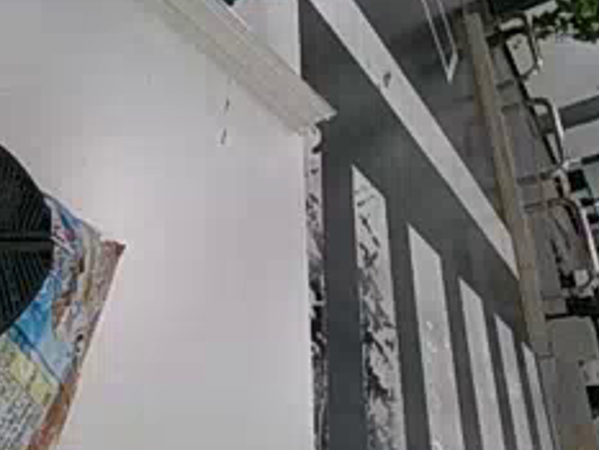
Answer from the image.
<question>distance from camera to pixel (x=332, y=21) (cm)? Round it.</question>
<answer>322cm</answer>
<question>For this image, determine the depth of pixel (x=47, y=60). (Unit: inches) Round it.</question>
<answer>13in</answer>
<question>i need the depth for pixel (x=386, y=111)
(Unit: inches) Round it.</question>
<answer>144in</answer>
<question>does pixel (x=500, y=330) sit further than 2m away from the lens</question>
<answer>yes</answer>
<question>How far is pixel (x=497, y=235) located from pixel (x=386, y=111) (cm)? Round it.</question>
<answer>270cm</answer>
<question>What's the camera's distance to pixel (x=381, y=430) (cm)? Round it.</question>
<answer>240cm</answer>
